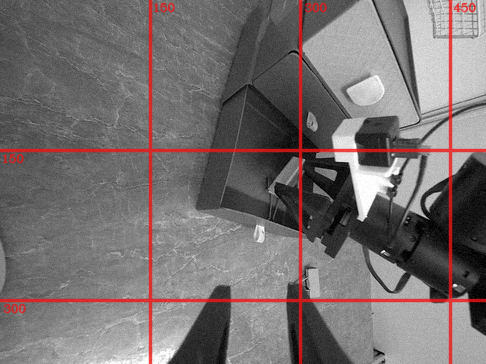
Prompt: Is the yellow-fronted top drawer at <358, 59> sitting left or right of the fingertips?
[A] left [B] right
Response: B

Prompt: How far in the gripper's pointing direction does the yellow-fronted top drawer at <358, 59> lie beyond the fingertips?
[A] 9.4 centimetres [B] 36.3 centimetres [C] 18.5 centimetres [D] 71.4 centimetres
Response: C

